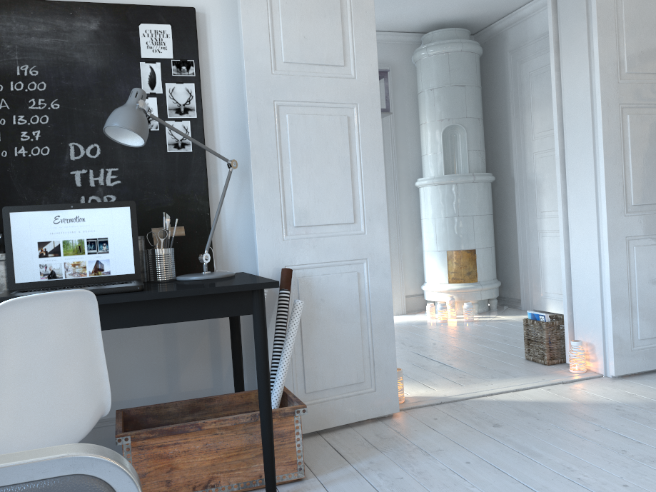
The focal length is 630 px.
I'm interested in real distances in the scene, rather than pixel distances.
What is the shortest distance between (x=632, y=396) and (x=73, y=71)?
2965 mm

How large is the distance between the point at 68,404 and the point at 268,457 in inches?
33.0

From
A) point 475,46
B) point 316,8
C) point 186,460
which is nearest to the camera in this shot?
point 186,460

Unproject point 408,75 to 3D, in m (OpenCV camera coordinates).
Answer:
(0.82, -1.73, 6.43)

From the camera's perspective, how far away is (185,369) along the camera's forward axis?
2.79 m

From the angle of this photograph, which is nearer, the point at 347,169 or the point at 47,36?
the point at 47,36

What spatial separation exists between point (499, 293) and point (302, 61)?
14.6ft

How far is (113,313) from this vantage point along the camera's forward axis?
2.01 meters

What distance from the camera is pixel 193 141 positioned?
2.49 metres

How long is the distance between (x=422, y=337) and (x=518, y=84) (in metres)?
2.64

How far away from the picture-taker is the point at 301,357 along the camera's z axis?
2.80 m

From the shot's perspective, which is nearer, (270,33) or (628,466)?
(628,466)

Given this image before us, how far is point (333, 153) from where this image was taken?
113 inches

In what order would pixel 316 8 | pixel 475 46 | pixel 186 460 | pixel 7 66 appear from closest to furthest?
pixel 186 460
pixel 7 66
pixel 316 8
pixel 475 46

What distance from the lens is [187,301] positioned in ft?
6.81

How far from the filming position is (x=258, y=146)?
2705 mm

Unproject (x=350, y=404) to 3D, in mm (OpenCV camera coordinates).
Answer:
(102, 728, 2902)

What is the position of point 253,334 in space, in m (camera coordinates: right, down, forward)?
(-0.34, 0.40, 2.88)

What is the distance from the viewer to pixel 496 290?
611cm

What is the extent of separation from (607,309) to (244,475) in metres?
2.21

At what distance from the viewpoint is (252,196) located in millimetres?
2704

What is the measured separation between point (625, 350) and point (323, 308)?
69.7 inches

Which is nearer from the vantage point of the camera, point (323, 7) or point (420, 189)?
point (323, 7)
